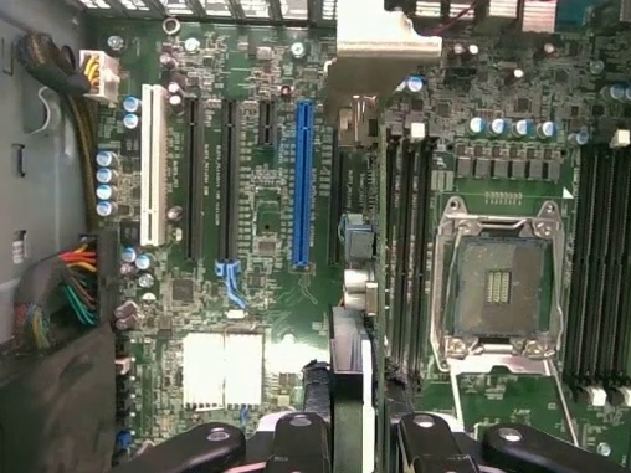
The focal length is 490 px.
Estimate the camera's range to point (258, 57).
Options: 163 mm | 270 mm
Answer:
270 mm
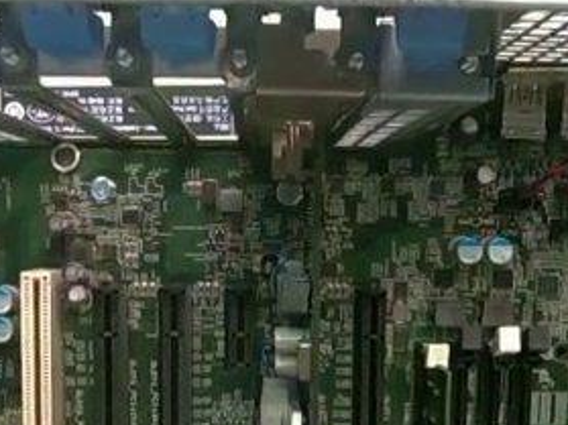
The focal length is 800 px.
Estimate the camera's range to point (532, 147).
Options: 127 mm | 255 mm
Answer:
255 mm
